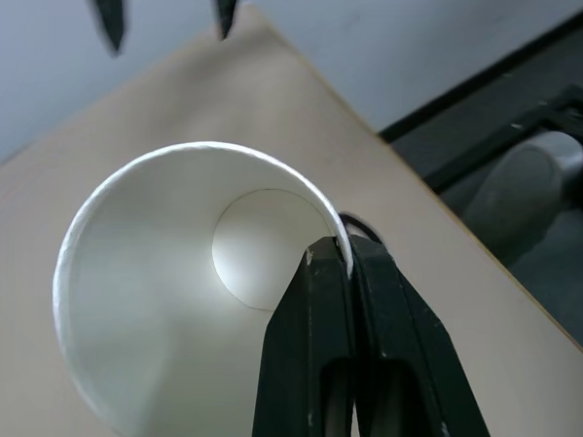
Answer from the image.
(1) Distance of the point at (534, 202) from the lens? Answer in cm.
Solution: Roughly 43.9 centimeters from the viewpoint.
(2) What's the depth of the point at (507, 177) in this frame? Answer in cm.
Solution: Approximately 46.7 centimeters.
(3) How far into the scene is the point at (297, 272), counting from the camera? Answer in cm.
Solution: About 7.5 centimeters.
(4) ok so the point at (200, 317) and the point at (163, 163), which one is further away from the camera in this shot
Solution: The point at (200, 317) is further.
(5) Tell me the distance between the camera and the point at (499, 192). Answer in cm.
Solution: Approximately 48.1 centimeters.
